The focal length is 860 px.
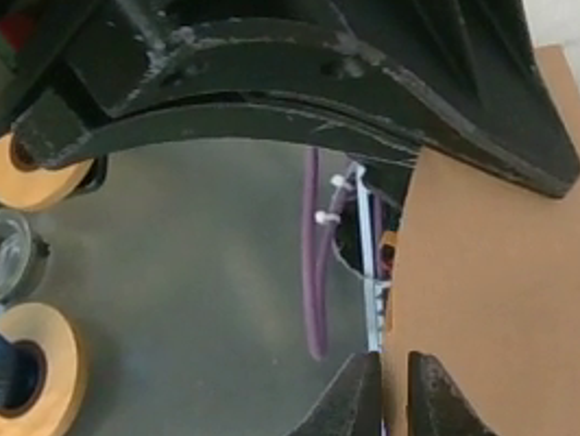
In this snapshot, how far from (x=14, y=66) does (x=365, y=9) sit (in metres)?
0.064

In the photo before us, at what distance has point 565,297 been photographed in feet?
0.647

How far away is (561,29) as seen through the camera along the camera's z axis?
1.820ft

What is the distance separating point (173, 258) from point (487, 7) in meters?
0.495

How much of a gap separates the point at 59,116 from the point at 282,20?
0.132 feet

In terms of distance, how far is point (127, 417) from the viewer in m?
0.636

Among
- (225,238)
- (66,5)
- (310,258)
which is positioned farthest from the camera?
(225,238)

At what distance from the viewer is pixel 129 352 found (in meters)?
0.655

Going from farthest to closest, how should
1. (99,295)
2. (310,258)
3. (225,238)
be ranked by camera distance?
(99,295) > (225,238) > (310,258)

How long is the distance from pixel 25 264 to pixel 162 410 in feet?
0.610

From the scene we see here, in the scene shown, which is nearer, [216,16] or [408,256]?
[216,16]

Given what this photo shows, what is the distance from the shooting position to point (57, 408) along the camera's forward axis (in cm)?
64.1

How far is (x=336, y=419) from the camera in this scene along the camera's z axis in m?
0.107

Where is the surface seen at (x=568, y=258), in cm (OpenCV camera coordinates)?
(6.7, 1.0, 20.0)

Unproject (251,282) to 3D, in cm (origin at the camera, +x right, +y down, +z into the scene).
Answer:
(-2.6, 4.6, 61.6)

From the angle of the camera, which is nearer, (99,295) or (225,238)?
(225,238)

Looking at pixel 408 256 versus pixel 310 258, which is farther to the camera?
pixel 310 258

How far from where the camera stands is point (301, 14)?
0.147 metres

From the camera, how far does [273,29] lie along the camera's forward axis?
140 mm

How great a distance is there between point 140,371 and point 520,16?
507 mm

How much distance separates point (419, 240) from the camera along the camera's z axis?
0.177 meters

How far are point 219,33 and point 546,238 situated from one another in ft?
0.333

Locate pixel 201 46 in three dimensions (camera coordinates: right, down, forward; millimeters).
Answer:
(-13, -26, 132)
